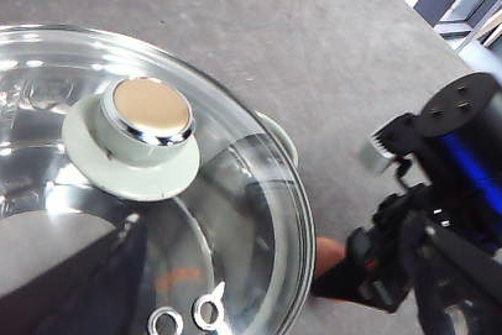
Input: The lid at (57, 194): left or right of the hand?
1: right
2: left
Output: 2
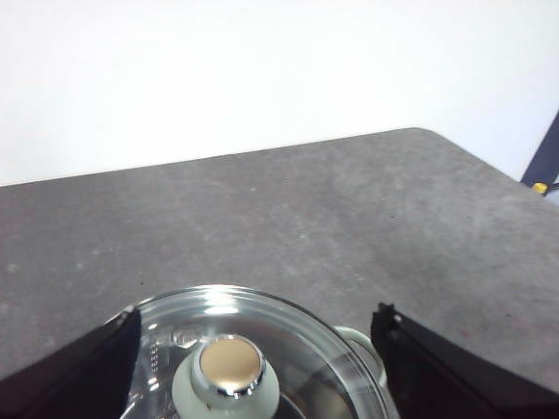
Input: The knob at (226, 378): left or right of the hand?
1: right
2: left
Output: 2
